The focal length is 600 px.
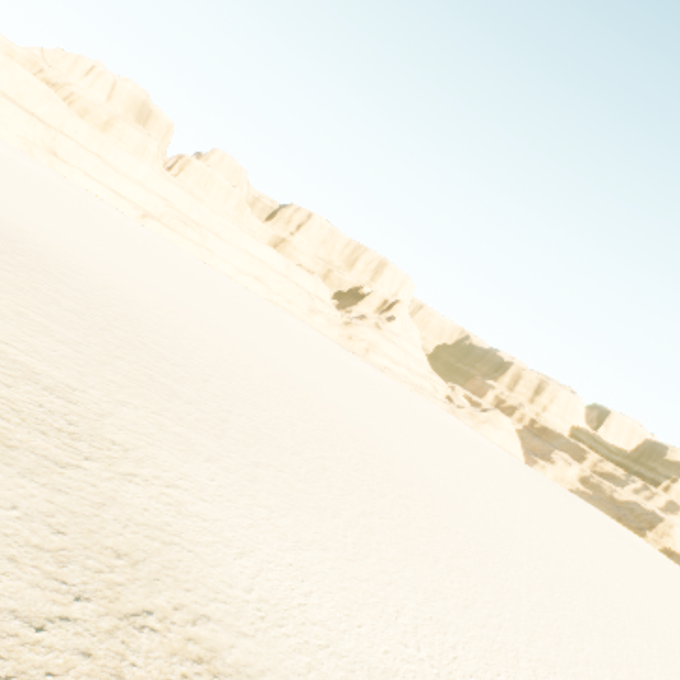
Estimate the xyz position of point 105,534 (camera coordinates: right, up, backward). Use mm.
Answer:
(-3268, -2722, -8790)

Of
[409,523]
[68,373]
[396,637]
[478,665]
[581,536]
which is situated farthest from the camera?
[581,536]

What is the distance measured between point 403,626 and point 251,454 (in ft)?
20.7

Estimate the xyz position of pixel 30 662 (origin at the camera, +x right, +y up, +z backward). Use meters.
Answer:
(-2.92, -3.05, -6.05)

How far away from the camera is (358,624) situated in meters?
10.8

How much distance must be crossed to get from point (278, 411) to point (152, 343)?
5.35 m

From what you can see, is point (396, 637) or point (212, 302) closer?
point (396, 637)

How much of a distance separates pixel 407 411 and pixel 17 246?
143ft

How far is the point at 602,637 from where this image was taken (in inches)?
796

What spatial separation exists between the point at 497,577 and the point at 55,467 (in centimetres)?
1474

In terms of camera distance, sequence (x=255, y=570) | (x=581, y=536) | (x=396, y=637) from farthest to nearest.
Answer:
(x=581, y=536) → (x=396, y=637) → (x=255, y=570)

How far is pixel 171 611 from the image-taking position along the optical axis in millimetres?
8032

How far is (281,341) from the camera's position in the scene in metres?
51.1

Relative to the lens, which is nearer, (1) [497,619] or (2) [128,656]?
(2) [128,656]

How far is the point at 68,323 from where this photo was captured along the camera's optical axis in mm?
17794

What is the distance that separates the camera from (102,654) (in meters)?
6.66

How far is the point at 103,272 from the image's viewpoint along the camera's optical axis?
30040 millimetres

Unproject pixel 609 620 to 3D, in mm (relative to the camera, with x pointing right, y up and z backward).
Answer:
(10541, -10887, -23476)

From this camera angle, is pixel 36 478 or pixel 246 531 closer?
pixel 36 478

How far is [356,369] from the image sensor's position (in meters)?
74.6

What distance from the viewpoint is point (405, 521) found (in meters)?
19.3

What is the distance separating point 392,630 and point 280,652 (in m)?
3.44

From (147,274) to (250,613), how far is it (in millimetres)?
33555
